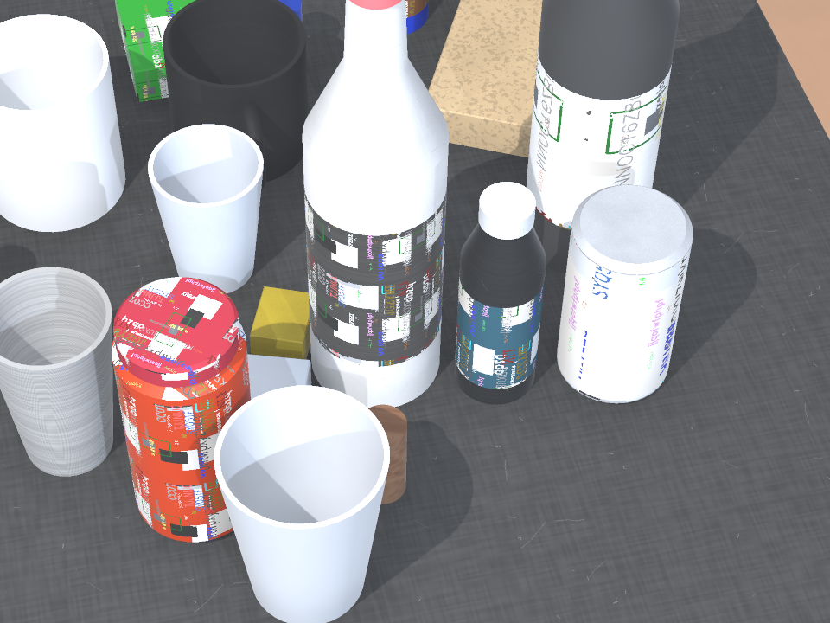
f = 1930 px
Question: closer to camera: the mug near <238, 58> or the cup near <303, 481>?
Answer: The cup.

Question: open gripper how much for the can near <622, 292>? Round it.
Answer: 6 cm.

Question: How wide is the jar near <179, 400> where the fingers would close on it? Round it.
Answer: 6 cm.

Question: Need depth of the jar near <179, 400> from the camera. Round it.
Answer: 95 cm.

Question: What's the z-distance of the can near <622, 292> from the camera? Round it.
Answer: 104 cm.

